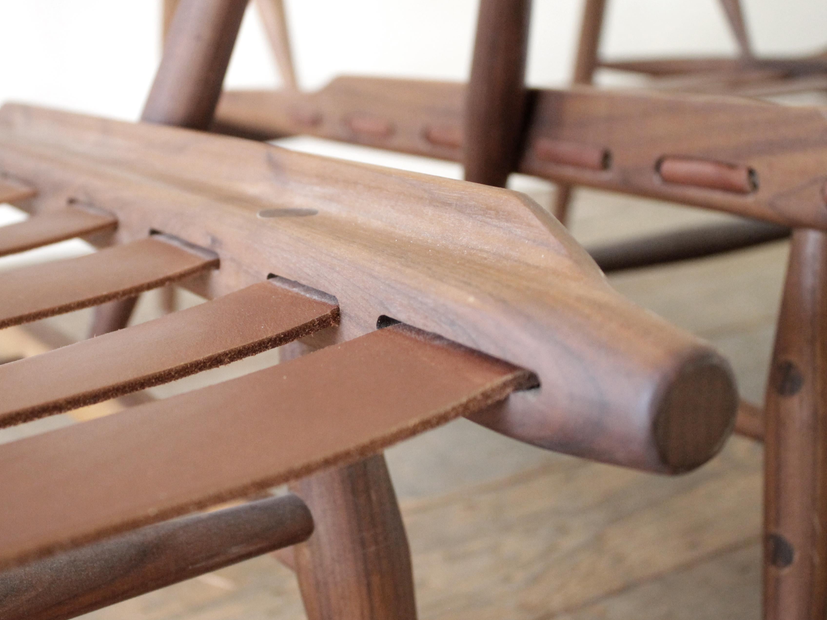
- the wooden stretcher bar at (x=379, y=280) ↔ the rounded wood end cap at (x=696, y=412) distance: 12.4 cm
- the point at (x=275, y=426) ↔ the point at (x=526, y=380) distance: 7.9 cm
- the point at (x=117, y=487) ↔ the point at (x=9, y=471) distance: 3.5 cm
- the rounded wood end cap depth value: 41.7 cm
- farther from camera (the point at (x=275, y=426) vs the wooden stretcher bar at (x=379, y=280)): The wooden stretcher bar at (x=379, y=280)
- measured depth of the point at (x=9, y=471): 41.6 cm
